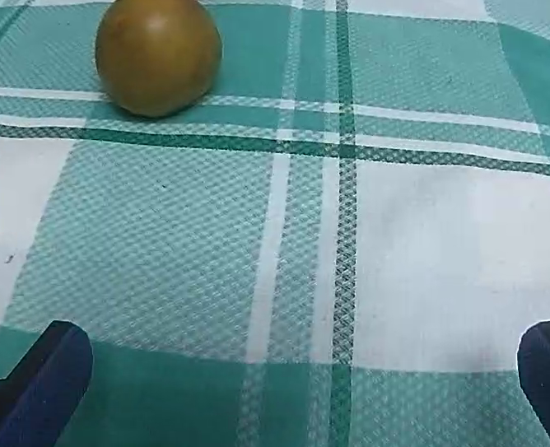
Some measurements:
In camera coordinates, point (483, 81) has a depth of 20.3 cm.
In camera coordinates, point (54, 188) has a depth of 16.5 cm.
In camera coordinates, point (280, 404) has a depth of 12.4 cm.
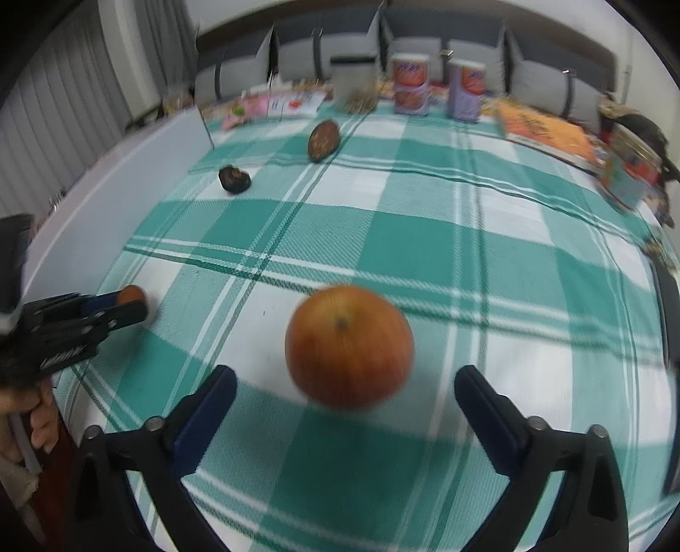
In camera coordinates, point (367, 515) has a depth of 10.5 cm.
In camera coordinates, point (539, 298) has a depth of 16.5 cm.
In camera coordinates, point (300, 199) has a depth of 25.9 cm.
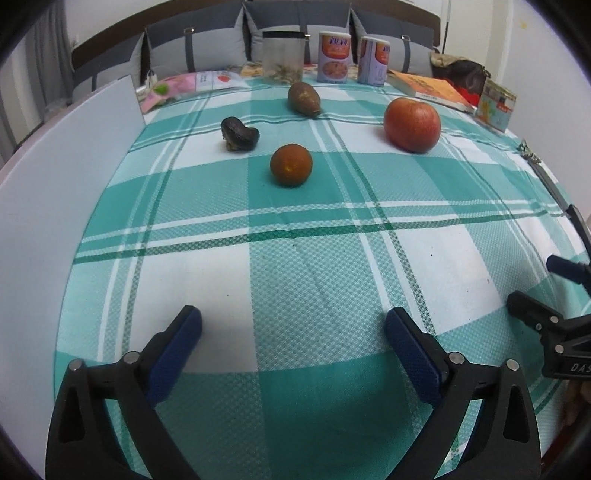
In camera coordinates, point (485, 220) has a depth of 16.0 cm.
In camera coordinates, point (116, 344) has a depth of 9.5 cm.
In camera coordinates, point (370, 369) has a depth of 9.5 cm.
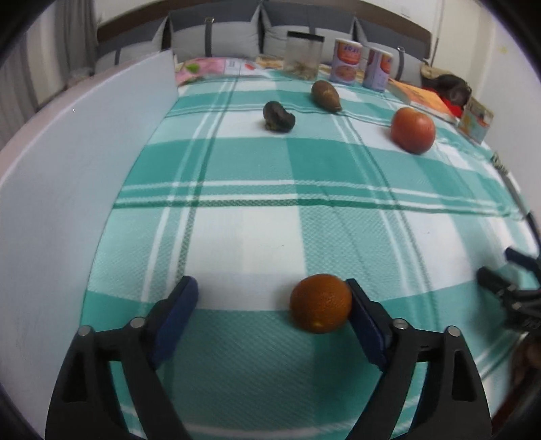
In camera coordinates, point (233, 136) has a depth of 21.4 cm.
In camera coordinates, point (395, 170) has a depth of 19.5 cm.
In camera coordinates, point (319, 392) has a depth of 8.2 cm.
